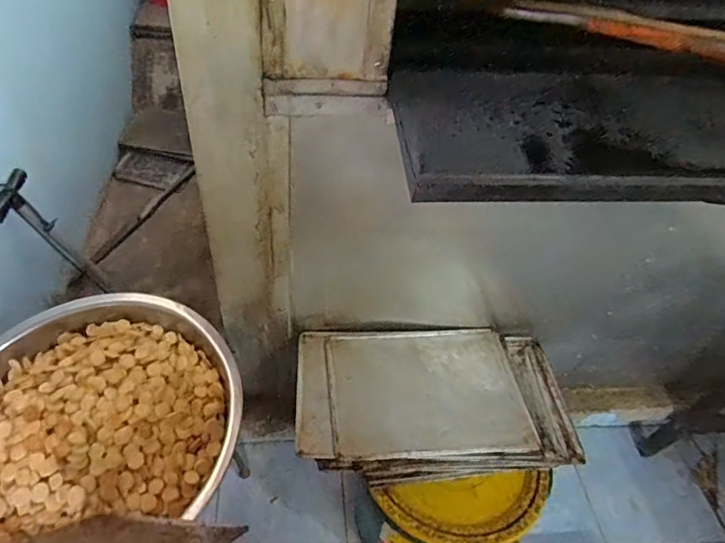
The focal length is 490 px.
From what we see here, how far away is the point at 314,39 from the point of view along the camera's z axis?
2.420 feet

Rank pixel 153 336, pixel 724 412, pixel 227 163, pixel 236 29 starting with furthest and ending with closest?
pixel 724 412
pixel 153 336
pixel 227 163
pixel 236 29

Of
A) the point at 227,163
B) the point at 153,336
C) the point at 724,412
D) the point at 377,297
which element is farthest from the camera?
the point at 724,412

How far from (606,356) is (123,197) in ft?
6.544

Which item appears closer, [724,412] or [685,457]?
[724,412]

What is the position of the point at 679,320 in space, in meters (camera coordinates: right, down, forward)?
(0.927, 0.141, 1.511)

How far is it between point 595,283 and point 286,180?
1121 millimetres

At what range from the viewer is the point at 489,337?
1.352 metres

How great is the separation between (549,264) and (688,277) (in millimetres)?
384

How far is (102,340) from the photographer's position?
1209 millimetres

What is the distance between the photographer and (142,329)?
1.244 metres

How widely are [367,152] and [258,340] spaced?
1.884ft

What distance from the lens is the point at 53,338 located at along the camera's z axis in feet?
3.935

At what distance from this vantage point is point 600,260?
152.8 cm

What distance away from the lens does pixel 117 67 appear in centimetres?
230.4

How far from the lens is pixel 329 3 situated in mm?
699

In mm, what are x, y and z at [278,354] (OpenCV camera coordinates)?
(-231, 226, 1340)

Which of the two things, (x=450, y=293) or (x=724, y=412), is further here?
(x=724, y=412)

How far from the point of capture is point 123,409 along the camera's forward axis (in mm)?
1033

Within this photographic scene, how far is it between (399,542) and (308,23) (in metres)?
1.180

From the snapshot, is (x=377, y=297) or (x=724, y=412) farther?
(x=724, y=412)

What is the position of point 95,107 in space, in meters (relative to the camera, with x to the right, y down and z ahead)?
(-1.152, -0.707, 2.025)

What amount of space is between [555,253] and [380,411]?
823mm
